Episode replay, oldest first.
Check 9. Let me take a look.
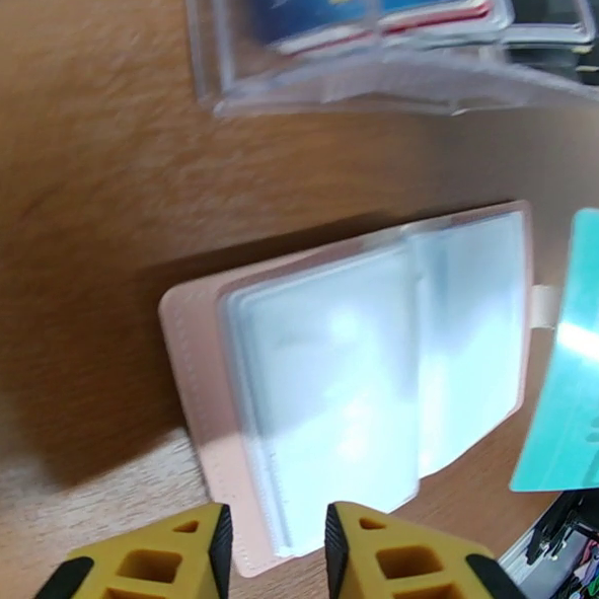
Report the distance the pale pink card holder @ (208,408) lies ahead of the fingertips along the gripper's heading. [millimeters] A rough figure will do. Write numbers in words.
twenty-six millimetres
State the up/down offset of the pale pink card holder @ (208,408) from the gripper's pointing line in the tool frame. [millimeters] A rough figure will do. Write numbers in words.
up ten millimetres
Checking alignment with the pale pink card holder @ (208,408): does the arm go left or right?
left
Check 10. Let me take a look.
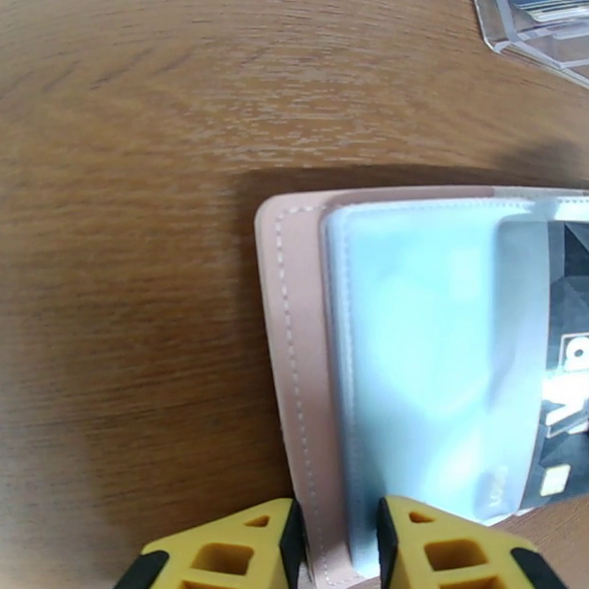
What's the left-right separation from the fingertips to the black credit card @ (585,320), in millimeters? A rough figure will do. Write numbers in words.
right fifty-eight millimetres
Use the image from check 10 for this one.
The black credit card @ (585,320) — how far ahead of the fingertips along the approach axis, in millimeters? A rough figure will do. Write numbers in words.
twenty millimetres
